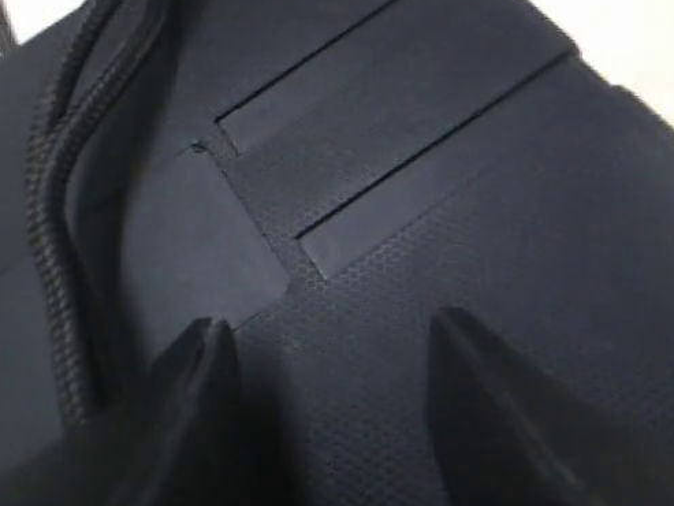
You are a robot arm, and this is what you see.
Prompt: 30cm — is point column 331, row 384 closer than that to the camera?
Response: Yes

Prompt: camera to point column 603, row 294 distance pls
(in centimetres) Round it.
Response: 13

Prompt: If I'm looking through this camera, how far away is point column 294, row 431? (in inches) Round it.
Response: 5

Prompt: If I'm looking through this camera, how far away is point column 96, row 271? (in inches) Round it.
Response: 6

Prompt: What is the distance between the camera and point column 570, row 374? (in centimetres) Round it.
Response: 13

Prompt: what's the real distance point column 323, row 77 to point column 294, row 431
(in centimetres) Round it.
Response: 8

